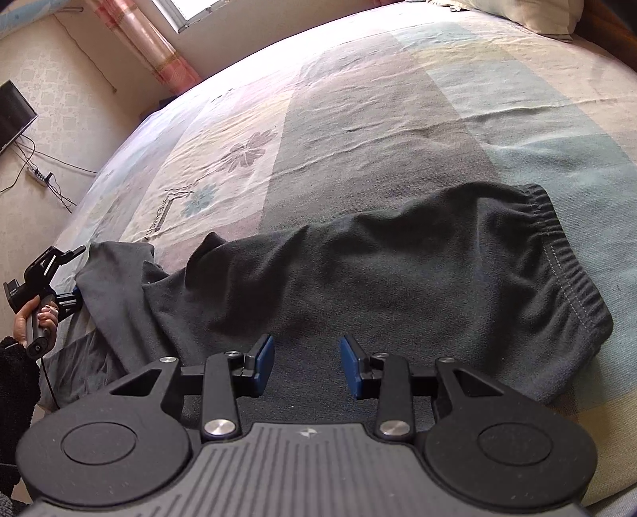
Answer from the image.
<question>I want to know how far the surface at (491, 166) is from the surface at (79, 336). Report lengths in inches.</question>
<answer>~24.3 inches</answer>
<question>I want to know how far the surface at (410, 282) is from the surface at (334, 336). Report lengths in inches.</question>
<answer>~2.5 inches</answer>
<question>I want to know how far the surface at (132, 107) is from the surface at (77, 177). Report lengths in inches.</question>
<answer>~39.2 inches</answer>
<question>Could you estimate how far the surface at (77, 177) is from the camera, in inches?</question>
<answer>~61.5 inches</answer>
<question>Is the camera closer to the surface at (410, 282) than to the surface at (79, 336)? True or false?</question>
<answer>true</answer>
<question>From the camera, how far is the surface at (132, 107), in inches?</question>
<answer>~81.5 inches</answer>
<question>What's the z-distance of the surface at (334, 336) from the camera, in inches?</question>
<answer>~7.9 inches</answer>
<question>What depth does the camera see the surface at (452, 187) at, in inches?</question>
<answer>~7.9 inches</answer>
